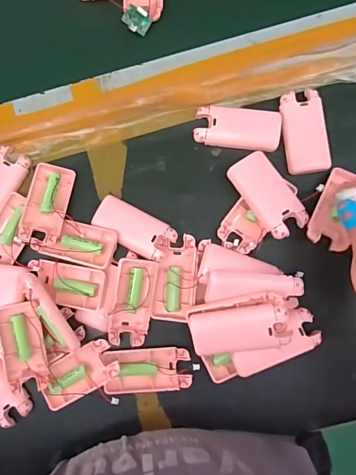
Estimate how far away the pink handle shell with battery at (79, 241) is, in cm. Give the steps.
Opposite edges: (30, 241), (111, 262)
True span ≈ 9.4 cm
Span in the image = √((111 − 30)² + (262 − 241)²) = 84 px
Focal length ≈ 380 px
Depth = focal length × true span / span in the image = 380 × 9.4 / 84 = 42.5 cm
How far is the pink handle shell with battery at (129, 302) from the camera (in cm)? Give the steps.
Opposite edges: (133, 258), (120, 344)
True span ≈ 9.5 cm
Span in the image = √((133 − 120)² + (344 − 258)²) = 87 px
Depth = focal length × true span / span in the image = 380 × 9.5 / 87 = 41.5 cm
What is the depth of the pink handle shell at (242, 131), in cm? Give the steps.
Opposite edges: (194, 129), (280, 137)
True span ≈ 10.0 cm
Span in the image = √((280 − 194)² + (137 − 129)²) = 86 px
Depth = focal length × true span / span in the image = 380 × 10.0 / 86 = 44.2 cm
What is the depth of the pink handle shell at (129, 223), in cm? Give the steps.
Opposite edges: (101, 202), (175, 242)
True span ≈ 9.7 cm
Span in the image = √((175 − 101)² + (242 − 202)²) = 84 px
Depth = focal length × true span / span in the image = 380 × 9.7 / 84 = 43.9 cm
